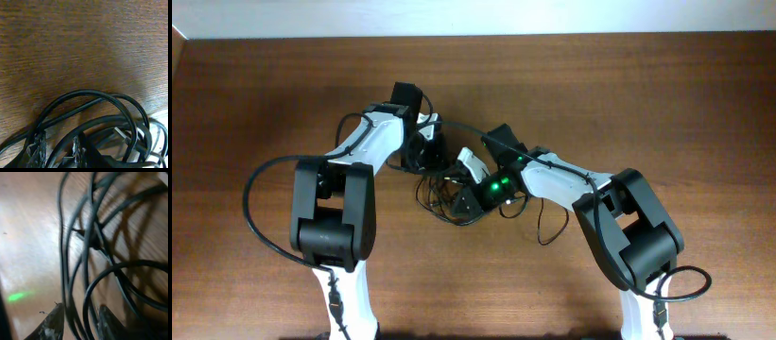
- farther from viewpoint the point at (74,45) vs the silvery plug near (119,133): The silvery plug near (119,133).
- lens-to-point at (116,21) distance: 0.087 m.
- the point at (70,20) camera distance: 0.073 m.
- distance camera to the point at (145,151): 0.151 m.
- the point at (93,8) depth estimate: 0.077 m.
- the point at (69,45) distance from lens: 0.078 m.
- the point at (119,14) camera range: 0.086 m.
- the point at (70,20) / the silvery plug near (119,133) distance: 0.097 m.
